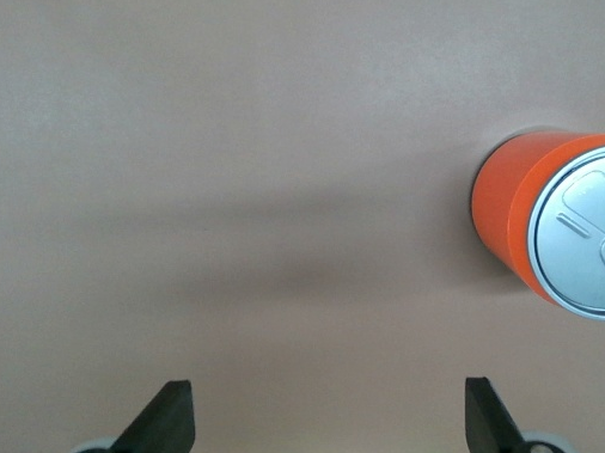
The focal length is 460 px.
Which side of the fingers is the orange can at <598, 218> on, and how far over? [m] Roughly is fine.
0.23 m to the right

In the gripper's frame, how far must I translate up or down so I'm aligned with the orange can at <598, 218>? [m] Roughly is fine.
0.03 m up

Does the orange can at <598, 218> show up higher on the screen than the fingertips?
yes

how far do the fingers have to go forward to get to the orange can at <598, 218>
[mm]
252 mm

